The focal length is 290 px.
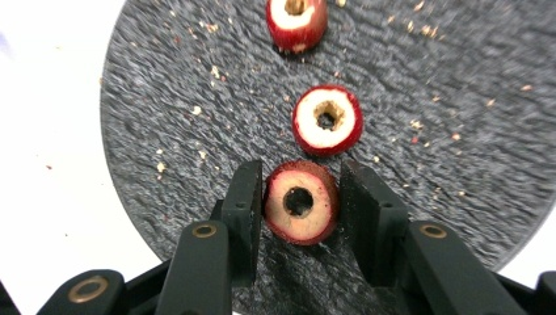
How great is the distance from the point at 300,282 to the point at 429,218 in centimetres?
6.2

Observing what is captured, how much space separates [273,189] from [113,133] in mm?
95

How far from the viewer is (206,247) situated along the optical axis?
0.196ft

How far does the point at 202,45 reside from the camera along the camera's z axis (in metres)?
0.148

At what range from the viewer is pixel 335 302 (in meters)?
0.119

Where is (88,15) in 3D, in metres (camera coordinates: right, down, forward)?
(-0.117, -0.088, 0.175)

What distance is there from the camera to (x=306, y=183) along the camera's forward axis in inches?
3.69

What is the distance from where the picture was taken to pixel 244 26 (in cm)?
14.7

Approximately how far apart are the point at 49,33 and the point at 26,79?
0.032 meters

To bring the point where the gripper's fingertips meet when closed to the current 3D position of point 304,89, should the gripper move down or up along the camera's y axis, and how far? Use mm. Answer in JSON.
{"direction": "up", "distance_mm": 39}

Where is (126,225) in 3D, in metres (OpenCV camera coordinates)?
(-0.085, 0.038, 0.160)

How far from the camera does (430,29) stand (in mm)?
129

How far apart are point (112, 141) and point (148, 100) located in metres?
0.027

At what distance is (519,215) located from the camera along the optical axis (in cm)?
10.9

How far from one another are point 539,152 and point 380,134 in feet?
0.195

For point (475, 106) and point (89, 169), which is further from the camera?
point (89, 169)

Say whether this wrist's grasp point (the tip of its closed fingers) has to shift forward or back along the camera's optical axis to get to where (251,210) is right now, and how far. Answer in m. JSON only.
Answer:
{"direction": "back", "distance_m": 0.043}

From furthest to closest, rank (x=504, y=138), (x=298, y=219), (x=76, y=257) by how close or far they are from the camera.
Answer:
(x=76, y=257) → (x=504, y=138) → (x=298, y=219)

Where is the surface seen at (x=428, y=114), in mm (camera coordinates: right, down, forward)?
(68, -19, 128)

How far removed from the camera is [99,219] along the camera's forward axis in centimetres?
16.3

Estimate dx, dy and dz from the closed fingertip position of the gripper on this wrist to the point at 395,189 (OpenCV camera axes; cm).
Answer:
(4.4, 0.8, 1.4)

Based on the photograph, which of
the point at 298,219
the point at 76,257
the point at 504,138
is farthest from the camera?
the point at 76,257

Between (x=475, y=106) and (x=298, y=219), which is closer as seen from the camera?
(x=298, y=219)

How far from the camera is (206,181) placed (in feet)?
0.462

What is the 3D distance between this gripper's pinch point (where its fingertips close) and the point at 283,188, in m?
0.019

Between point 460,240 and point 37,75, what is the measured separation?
0.767 ft

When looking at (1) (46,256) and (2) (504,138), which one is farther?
(1) (46,256)
